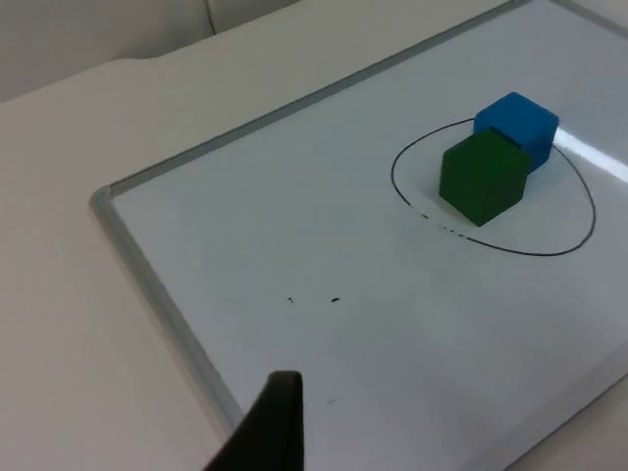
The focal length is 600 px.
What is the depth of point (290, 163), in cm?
56.8
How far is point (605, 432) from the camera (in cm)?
38.7
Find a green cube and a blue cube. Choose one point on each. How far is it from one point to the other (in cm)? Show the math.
Green cube: pixel (485, 169), depth: about 46.8 cm
Blue cube: pixel (515, 117), depth: about 50.2 cm
Gap across the image: about 5.8 cm
Depth gap = 50.2 - 46.8 = 3.4 cm
Straight-line distance = sqrt(gap across the image^2 + depth gap^2) = sqrt(5.8^2 + 3.4^2) = 6.7 cm
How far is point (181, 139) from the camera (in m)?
0.605
